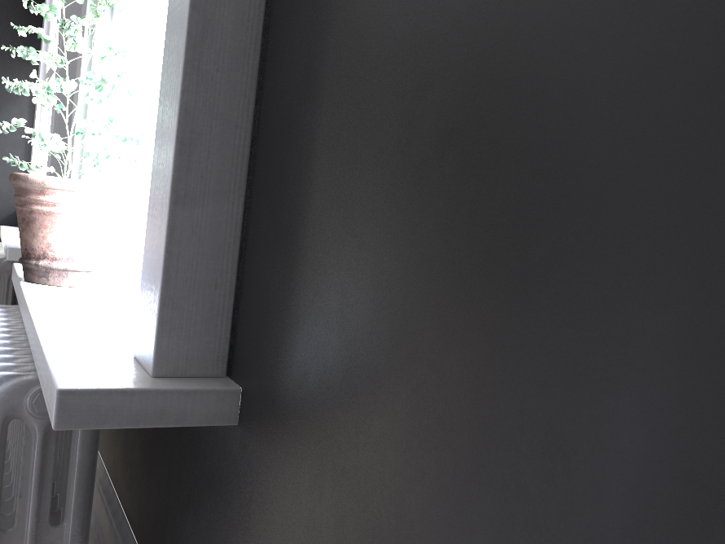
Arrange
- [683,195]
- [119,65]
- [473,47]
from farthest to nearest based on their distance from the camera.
1. [119,65]
2. [473,47]
3. [683,195]

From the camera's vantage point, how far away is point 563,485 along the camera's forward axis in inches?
22.3

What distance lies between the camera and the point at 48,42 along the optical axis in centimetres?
238

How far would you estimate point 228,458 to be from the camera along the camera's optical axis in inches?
51.1

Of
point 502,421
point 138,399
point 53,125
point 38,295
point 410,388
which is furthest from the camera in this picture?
point 53,125

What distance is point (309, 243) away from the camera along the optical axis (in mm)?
1049

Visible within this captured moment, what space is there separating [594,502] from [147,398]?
84 cm

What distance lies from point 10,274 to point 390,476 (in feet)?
12.7

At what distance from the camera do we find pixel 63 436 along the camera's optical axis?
1788 millimetres

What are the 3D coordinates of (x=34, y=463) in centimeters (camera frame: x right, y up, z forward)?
(-71, -42, 159)

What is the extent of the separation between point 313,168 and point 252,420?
438 millimetres

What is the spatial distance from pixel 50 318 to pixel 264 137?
0.82 m

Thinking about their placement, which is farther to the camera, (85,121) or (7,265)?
(7,265)

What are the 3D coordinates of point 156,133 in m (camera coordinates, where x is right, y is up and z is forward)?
(-0.39, 0.26, 1.38)

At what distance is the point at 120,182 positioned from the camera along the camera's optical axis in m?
2.82

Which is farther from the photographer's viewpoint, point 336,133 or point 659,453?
point 336,133

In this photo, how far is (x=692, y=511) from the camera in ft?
1.52

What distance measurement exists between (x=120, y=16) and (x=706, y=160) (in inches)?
96.0

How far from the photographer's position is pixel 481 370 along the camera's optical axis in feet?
2.20

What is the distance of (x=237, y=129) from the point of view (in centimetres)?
128

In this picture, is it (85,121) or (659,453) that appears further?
(85,121)

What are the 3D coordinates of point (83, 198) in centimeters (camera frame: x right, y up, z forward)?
(-87, 23, 227)

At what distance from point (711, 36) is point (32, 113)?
7621 millimetres
